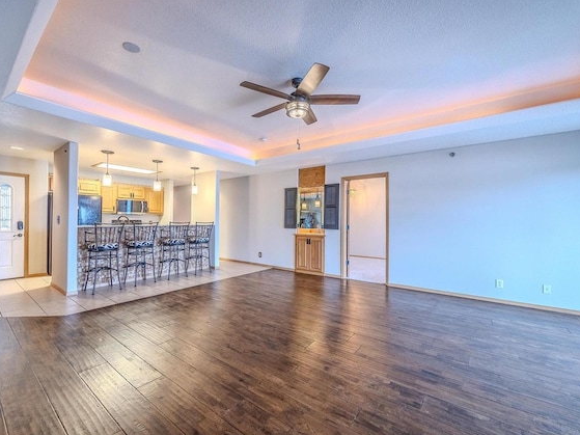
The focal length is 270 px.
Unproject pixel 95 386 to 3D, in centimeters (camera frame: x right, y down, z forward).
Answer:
(-147, 128, 198)

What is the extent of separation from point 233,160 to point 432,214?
13.4 ft

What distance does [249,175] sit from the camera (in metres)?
7.78

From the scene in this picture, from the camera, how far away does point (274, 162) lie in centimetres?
611

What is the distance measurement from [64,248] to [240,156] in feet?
12.2

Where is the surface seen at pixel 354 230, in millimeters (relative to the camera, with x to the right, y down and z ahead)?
(2341, 495, 10010)

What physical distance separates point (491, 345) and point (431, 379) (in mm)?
1186

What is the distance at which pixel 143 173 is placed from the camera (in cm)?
736

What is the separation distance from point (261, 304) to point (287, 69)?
3171 mm

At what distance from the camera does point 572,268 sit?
4.04 meters

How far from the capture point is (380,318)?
3.65m

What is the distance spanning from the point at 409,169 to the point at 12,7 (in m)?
5.49

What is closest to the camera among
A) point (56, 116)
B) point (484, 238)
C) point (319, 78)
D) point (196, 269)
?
point (319, 78)

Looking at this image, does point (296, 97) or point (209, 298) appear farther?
point (209, 298)

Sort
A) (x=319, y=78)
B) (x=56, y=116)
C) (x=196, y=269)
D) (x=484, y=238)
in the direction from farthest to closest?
(x=196, y=269) > (x=484, y=238) > (x=56, y=116) > (x=319, y=78)

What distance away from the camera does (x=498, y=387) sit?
2.18 meters

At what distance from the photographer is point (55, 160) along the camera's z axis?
15.7 feet

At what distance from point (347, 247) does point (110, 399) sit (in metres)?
5.00

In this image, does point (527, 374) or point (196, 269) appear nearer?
point (527, 374)

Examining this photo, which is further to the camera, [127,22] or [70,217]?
[70,217]

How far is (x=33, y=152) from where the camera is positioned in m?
4.90

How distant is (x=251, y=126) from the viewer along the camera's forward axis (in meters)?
4.60

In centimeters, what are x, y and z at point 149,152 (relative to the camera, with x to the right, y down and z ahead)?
(-262, -122, 490)
